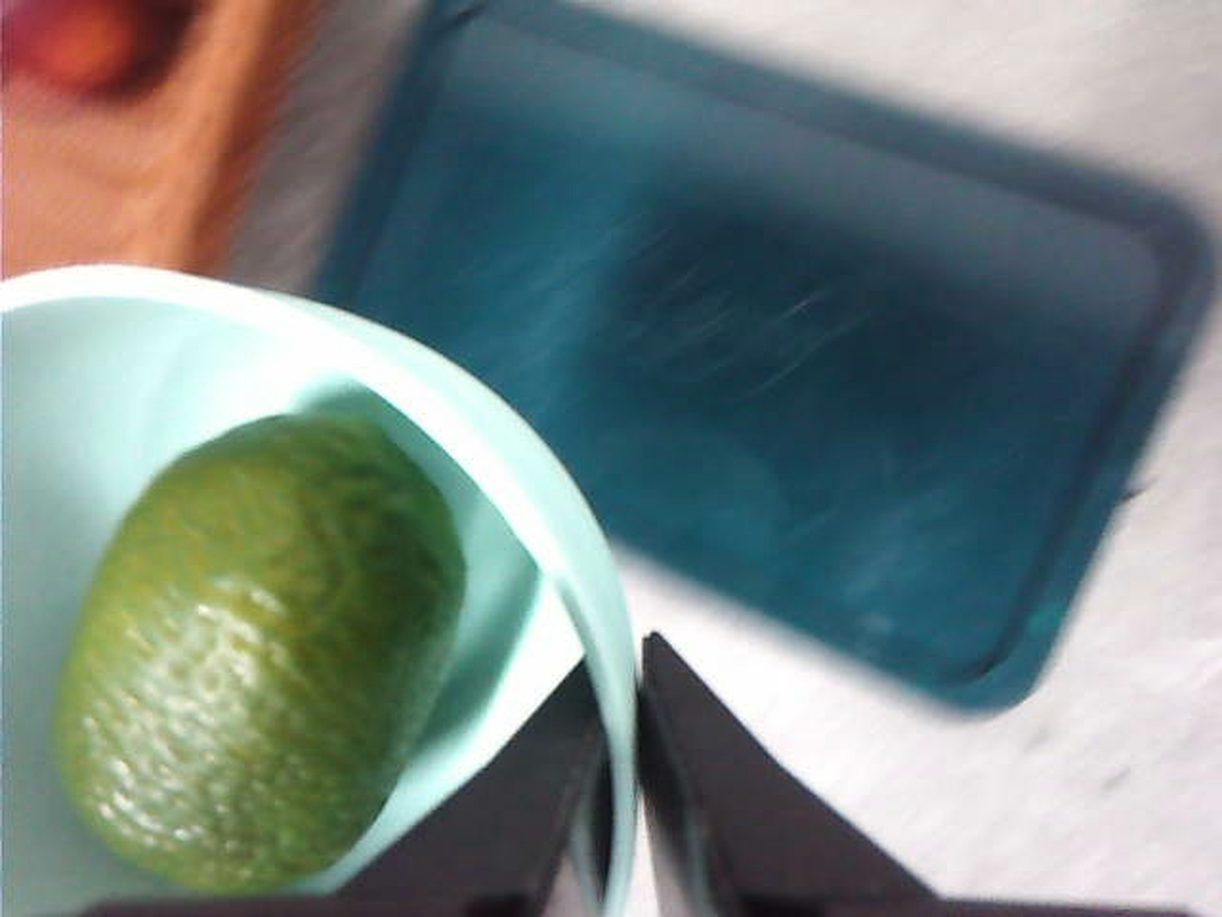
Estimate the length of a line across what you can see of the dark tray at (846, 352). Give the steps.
Actual span ~ 26.1 cm
Edges: (367, 164), (1128, 477)
Span in pixels = sqrt((1128 - 367)**2 + (477 - 164)**2) = 823 px
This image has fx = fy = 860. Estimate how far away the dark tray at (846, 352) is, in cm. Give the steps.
Distance from the camera = focal length * actual span / span in pixels = 860 * 26.1 / 823 = 27.3 cm
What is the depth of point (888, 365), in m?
0.264
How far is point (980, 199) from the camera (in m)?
0.259
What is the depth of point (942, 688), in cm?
26.0
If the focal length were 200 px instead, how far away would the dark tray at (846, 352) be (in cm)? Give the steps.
Distance from the camera = focal length * actual span / span in pixels = 200 * 26.1 / 823 = 6.3 cm
